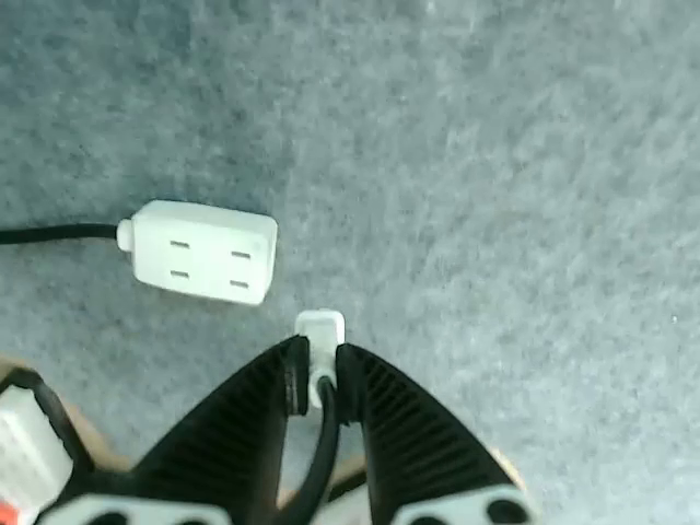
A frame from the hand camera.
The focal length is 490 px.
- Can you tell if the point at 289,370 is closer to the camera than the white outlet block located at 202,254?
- Yep.
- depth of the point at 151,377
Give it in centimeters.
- 22.6 centimeters.
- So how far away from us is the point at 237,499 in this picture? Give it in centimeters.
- 8.0 centimeters.
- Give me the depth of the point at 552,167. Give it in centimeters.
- 18.6 centimeters.
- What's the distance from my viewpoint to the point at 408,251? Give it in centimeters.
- 20.0 centimeters.
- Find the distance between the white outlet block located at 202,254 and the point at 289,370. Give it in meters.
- 0.087 meters.
